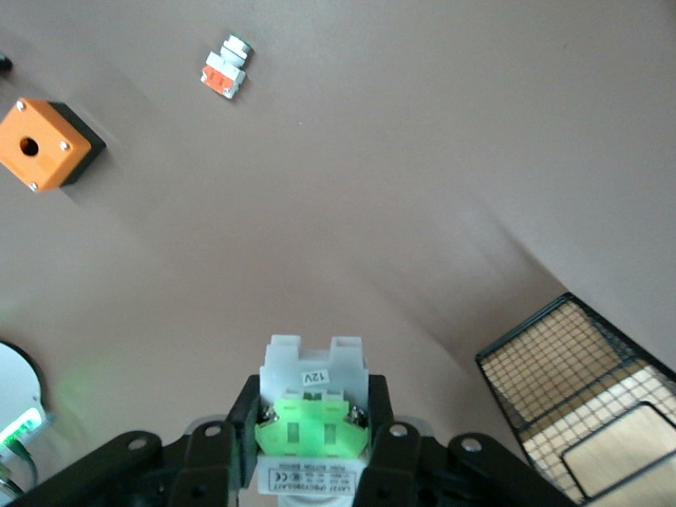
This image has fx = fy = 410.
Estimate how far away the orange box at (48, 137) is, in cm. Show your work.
True size ≈ 9.8 cm
Edges: (15, 174), (72, 111)
Apparent size = √((72 − 15)² + (174 − 111)²) = 85 px
Distance from the camera = focal length × true size ÷ apparent size = 410 × 9.8 ÷ 85 = 47.3 cm
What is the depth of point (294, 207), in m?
0.524
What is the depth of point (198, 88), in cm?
48.4
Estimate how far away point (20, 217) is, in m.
0.540
